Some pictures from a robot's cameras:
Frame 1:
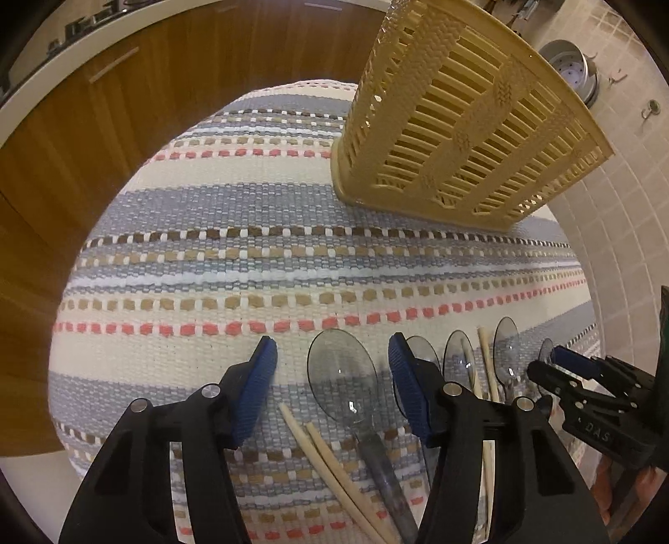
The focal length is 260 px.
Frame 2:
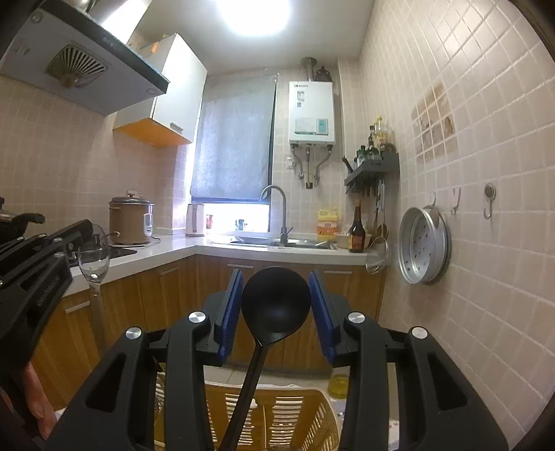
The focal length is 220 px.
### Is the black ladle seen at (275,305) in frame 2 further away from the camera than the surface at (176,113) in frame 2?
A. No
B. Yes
A. No

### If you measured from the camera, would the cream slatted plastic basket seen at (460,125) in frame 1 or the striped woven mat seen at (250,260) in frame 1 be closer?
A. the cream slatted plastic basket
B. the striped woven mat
A. the cream slatted plastic basket

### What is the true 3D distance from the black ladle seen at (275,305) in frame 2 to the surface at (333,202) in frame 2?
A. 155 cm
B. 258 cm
A. 155 cm

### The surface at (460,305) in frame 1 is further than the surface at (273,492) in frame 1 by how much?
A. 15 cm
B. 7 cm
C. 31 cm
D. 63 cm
B. 7 cm

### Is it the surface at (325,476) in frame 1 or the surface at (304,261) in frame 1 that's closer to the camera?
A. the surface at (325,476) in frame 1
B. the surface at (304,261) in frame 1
A. the surface at (325,476) in frame 1

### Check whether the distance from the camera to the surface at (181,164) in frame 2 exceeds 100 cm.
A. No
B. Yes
B. Yes

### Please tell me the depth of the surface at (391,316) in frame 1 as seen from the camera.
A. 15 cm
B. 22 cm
A. 15 cm

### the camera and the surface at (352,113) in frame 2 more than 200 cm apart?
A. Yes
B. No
B. No

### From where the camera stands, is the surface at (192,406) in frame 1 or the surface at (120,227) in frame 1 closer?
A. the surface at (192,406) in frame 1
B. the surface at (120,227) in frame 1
A. the surface at (192,406) in frame 1

